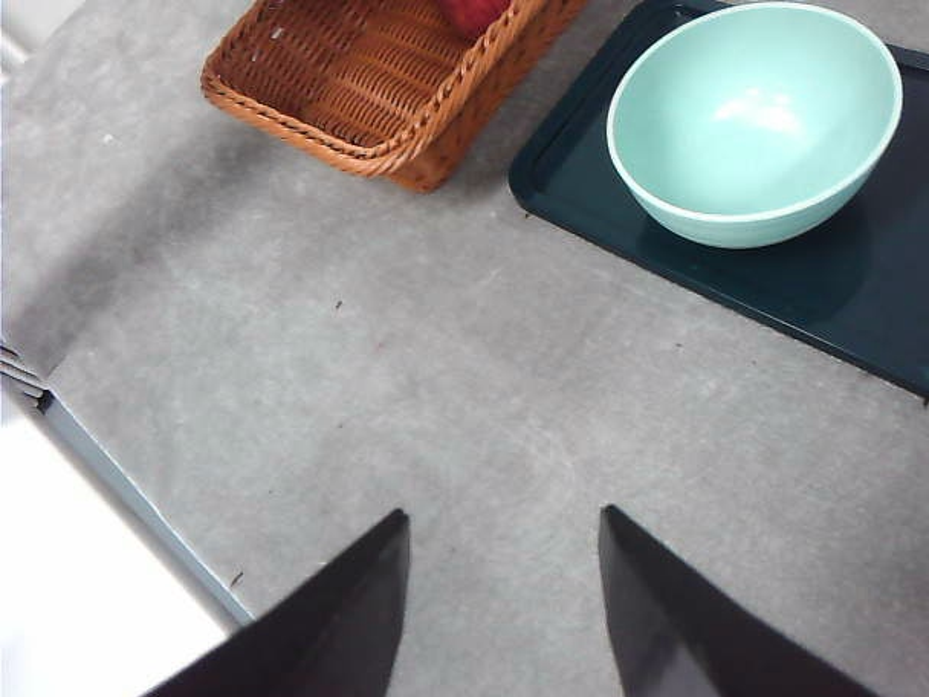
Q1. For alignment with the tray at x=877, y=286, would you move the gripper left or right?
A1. Right

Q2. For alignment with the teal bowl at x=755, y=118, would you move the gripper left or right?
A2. Right

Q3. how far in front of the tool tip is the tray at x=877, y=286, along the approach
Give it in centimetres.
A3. 19.4 cm

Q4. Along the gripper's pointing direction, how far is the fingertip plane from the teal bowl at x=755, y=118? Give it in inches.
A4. 10.8 in

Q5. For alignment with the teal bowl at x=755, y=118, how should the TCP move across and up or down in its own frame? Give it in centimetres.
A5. 13.0 cm right; 6.1 cm up

